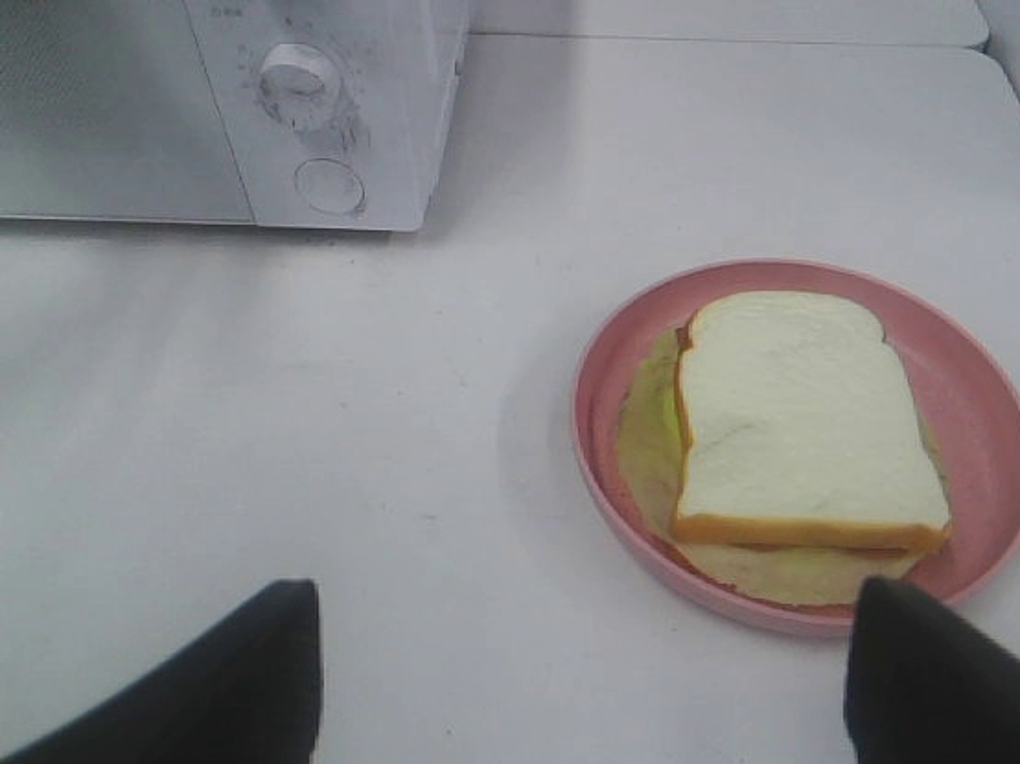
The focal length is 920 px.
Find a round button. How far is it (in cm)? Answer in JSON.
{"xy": [328, 185], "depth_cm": 49.4}
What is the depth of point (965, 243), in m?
0.56
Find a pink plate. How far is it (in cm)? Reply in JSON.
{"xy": [971, 405], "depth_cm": 45.3}
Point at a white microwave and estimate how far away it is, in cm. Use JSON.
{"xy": [190, 111], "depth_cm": 46.2}
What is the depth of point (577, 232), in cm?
54.9
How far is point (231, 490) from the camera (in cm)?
42.7
